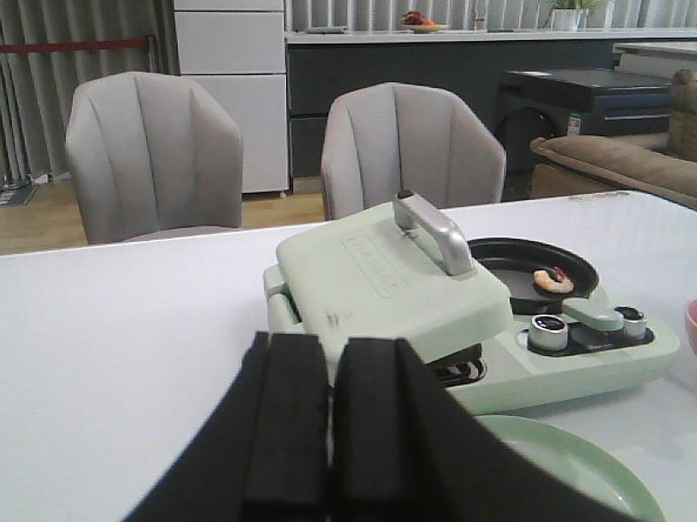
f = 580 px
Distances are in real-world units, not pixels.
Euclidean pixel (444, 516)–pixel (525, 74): 8.3 feet
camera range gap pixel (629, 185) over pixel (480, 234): 2.3 feet
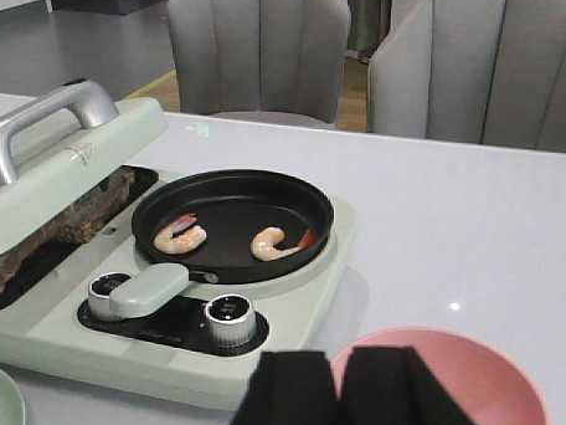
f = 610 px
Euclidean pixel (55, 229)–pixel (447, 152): 1.7 feet
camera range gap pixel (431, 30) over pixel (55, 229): 2.4 feet
